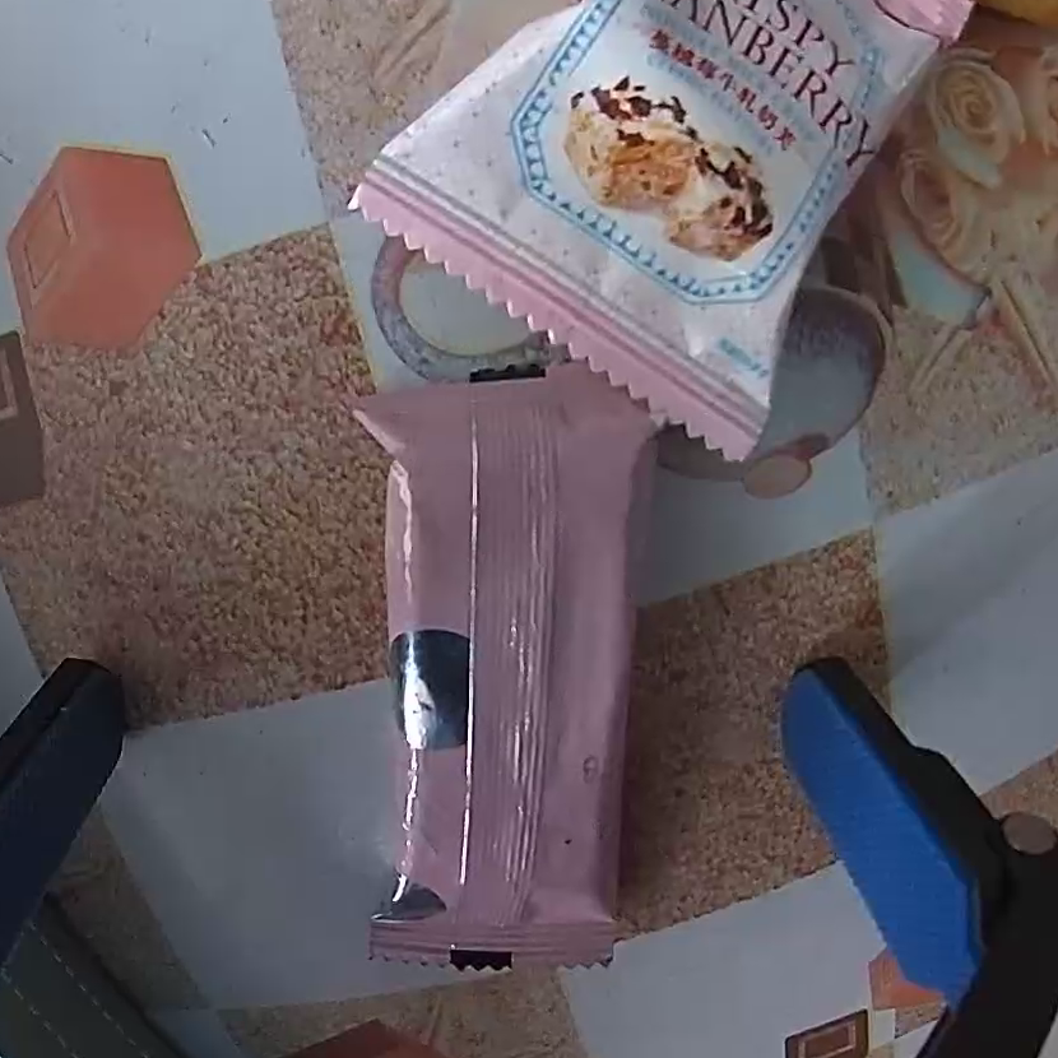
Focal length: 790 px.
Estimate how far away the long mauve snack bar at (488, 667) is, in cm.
9.2
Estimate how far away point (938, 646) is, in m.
0.102
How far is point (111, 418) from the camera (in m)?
0.100
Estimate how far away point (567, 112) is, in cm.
7.9
